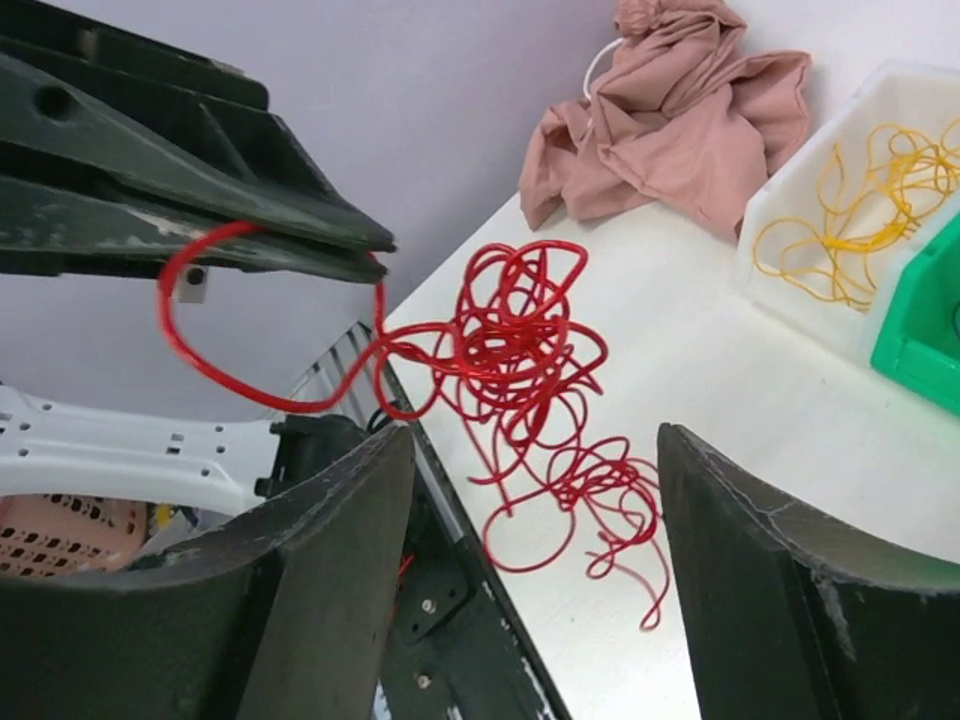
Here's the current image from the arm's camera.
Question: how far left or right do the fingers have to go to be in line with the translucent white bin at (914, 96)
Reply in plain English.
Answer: For the translucent white bin at (914, 96): 0.253 meters to the right.

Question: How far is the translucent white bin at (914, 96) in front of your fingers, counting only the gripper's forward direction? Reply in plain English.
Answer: It's 0.328 meters.

